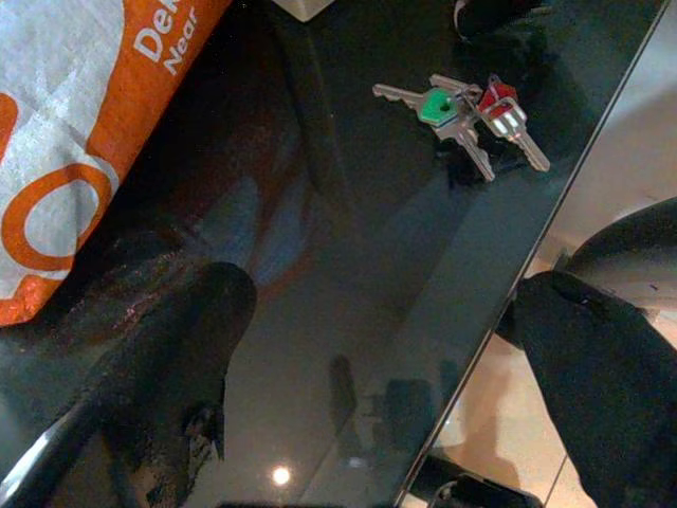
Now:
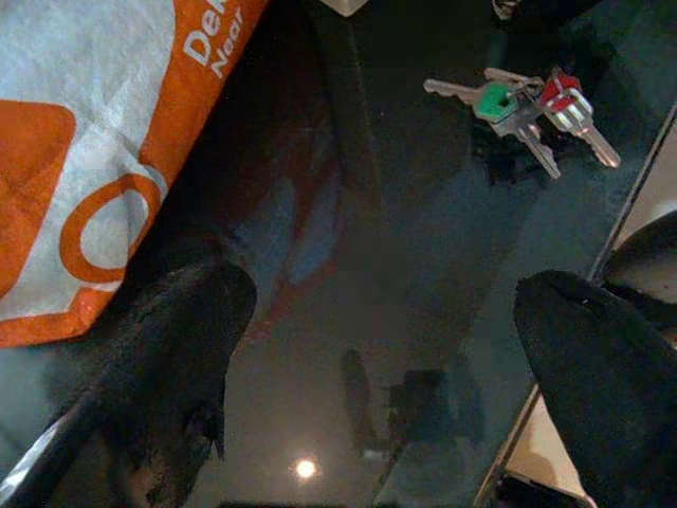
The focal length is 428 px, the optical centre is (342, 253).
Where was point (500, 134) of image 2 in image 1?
[441, 138]
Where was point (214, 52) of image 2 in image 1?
[166, 50]
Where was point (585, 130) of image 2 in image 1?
[518, 136]
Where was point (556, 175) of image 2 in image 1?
[491, 177]
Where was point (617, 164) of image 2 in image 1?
[547, 169]
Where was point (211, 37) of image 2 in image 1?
[162, 35]
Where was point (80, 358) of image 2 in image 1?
[29, 346]
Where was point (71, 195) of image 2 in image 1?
[13, 180]
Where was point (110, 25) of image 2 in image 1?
[54, 18]
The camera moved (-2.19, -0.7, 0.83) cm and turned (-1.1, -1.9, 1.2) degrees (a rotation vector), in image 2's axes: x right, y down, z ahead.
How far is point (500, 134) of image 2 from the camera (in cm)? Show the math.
Same point in image 1: (441, 138)
Lens distortion: small
With the camera's turn undone = (441, 138) rotated by (1.1, 1.9, -1.2) degrees = (454, 126)
Shift in x = 454 − 500 = -46 px
Pixels from centre = 454 − 342 = 112 px
Depth = (focal length × move right − pixels from centre × move ahead) ÷ shift = (428 × (-2.19) − 112 × 0.83) ÷ (-46) = (-937.32 − 92.96) ÷ (-46) = -1030.28 ÷ (-46) = 22.4 cm
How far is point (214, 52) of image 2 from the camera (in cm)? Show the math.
Same point in image 1: (166, 50)
Lens distortion: small
With the camera's turn undone = (166, 50) rotated by (1.1, 1.9, -1.2) degrees = (177, 46)
Shift in x = 177 − 214 = -37 px
Pixels from centre = 177 − 342 = -165 px
Depth = (focal length × move right − pixels from centre × move ahead) ÷ shift = (428 × (-2.19) − (-165) × 0.83) ÷ (-37) = (-937.32 − (-136.95)) ÷ (-37) = -800.37 ÷ (-37) = 21.6 cm
